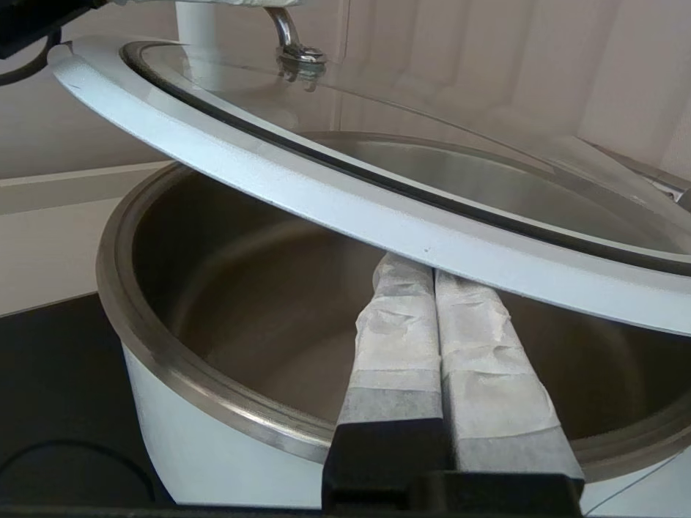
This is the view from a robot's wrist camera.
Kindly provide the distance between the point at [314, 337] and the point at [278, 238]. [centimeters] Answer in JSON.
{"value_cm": 9.0}

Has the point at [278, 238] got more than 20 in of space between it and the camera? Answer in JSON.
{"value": false}

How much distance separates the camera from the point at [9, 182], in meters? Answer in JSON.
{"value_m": 0.485}

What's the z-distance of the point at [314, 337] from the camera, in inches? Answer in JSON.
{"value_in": 14.0}

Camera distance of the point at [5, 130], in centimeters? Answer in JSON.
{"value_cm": 49.9}

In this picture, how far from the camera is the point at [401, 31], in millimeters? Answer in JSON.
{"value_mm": 571}

